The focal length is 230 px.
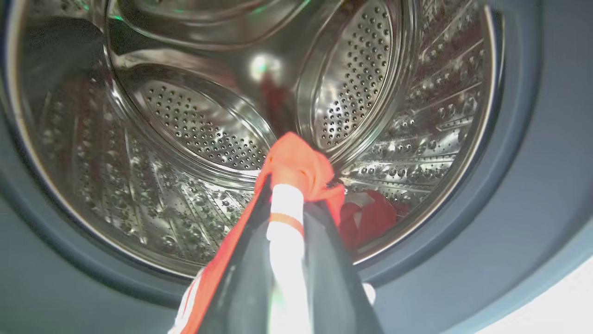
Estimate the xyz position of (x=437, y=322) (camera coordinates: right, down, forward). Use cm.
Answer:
(11.2, 12.6, 17.4)

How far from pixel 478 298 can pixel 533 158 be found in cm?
10.5

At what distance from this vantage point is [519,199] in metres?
0.142

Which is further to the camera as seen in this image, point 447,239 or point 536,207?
point 447,239

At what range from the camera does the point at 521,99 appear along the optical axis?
13.0 cm

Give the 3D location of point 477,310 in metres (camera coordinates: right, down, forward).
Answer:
(0.132, 0.107, 0.158)

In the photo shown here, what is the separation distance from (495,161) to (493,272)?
0.079 m

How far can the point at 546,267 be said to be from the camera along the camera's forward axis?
0.412ft

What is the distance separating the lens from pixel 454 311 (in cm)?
16.9

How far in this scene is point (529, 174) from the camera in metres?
0.134

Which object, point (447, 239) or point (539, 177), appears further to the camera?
point (447, 239)

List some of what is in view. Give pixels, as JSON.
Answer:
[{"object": "washing machine", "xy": [199, 130]}, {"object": "clothes", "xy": [297, 159]}]

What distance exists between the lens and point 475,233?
0.176 metres

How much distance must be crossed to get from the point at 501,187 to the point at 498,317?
0.092m

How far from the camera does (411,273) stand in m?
0.213

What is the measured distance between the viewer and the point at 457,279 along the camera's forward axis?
0.585 ft

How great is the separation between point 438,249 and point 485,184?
0.073 meters
